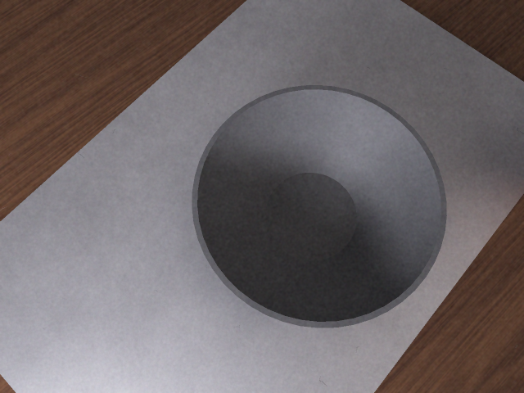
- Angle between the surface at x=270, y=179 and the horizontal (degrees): 42
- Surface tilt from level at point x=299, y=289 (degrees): 46
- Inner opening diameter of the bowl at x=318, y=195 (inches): 6.6
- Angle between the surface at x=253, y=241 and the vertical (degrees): 46
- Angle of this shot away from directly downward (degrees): 18
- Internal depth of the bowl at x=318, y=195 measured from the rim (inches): 2.0
